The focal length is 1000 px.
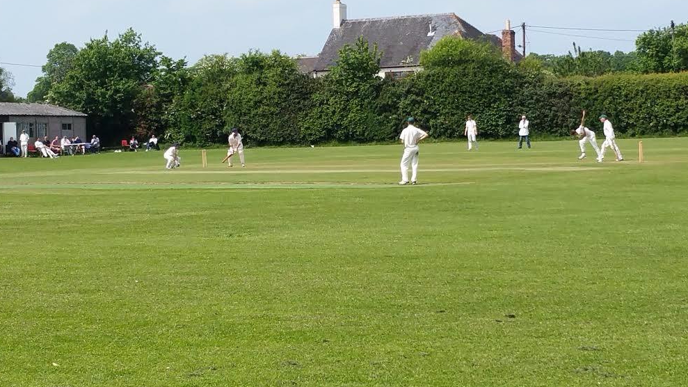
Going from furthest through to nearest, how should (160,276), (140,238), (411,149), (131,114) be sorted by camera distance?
(131,114) → (411,149) → (140,238) → (160,276)

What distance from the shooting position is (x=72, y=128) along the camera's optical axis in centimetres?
7250

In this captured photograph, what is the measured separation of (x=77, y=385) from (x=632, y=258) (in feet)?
27.0

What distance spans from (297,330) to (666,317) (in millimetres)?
3528

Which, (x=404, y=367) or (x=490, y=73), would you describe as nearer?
(x=404, y=367)

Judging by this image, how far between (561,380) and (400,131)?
5803cm

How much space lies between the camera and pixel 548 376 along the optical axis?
751 centimetres

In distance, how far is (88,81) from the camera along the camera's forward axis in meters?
74.3

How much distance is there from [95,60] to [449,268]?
65.2 m

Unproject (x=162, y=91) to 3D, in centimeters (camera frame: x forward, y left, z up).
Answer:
(7272, 1307, 734)

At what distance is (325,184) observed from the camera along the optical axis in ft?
96.2

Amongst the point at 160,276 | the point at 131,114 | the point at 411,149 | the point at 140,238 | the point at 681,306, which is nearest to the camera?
the point at 681,306

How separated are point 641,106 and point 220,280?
51245 mm

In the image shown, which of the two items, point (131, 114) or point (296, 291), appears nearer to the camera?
point (296, 291)

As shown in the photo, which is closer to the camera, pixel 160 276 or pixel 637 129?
pixel 160 276

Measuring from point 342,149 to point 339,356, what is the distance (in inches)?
2029

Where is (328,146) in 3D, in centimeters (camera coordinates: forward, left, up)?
(6574, 104, 307)

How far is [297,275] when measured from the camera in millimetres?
12664

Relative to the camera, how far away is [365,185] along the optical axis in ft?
94.7

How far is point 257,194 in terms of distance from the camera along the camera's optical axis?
85.9 ft

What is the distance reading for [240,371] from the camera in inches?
312

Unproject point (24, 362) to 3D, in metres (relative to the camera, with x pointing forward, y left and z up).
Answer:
(8.31, 2.63, -1.39)

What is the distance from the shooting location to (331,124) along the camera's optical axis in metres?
66.7
